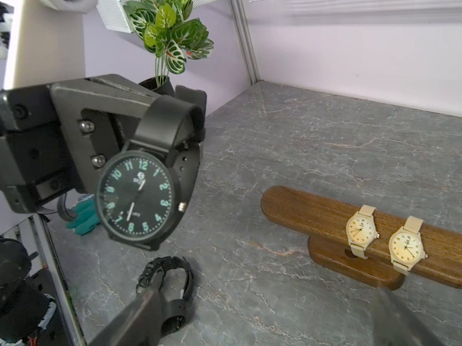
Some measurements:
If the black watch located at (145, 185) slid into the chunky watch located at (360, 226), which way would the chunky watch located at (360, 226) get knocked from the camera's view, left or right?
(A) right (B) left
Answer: A
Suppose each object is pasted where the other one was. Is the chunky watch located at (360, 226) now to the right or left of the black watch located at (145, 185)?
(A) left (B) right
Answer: A
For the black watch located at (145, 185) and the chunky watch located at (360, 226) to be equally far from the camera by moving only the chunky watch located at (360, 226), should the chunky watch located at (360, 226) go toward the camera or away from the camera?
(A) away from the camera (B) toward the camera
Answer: B
